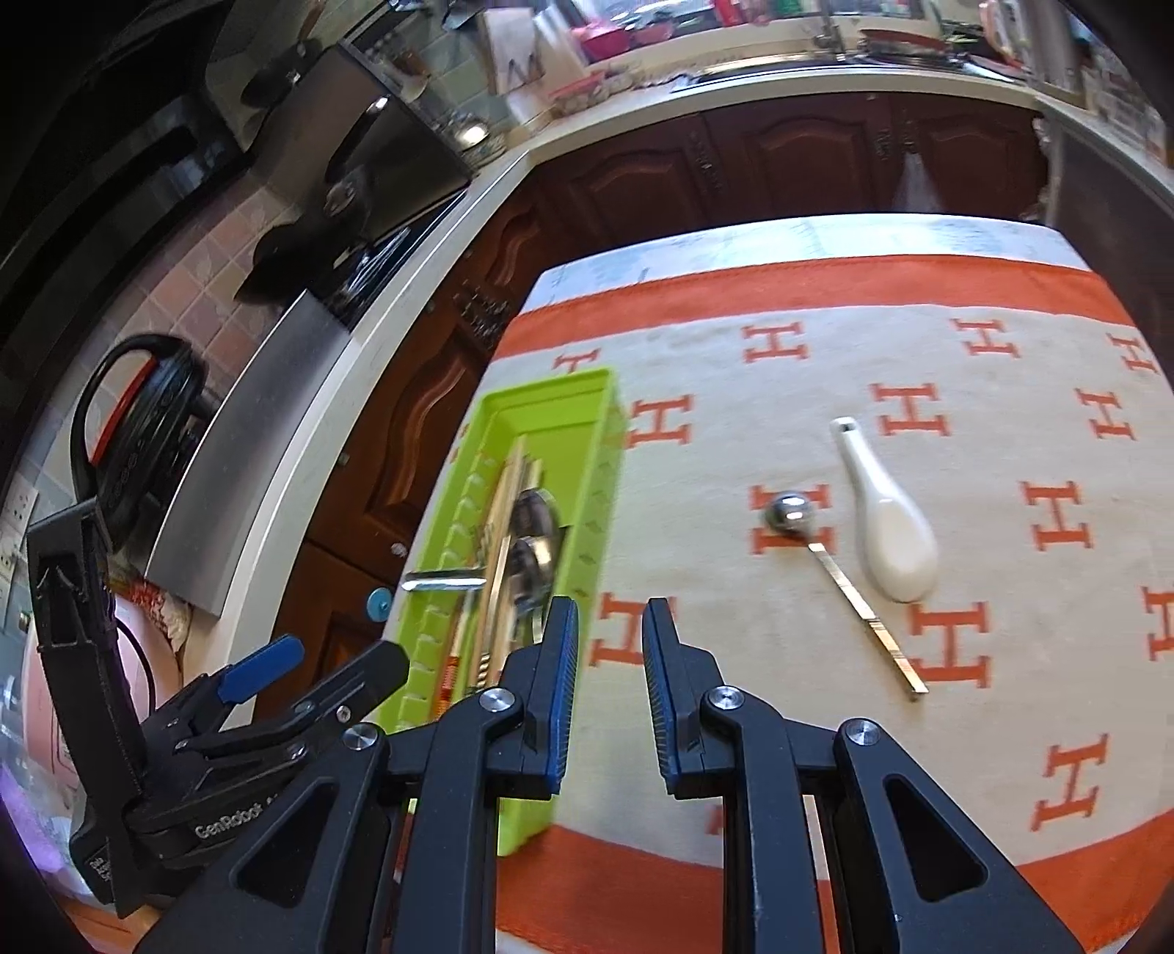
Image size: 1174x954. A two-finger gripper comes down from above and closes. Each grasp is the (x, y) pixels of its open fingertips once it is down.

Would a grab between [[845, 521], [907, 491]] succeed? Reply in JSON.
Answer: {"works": true}

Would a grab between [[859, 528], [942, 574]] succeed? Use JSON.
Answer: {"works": false, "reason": "slips"}

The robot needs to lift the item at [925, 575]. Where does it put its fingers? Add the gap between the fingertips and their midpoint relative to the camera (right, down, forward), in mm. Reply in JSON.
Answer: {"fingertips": [[839, 525], [911, 488]], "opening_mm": 50, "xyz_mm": [150, 1, 219]}

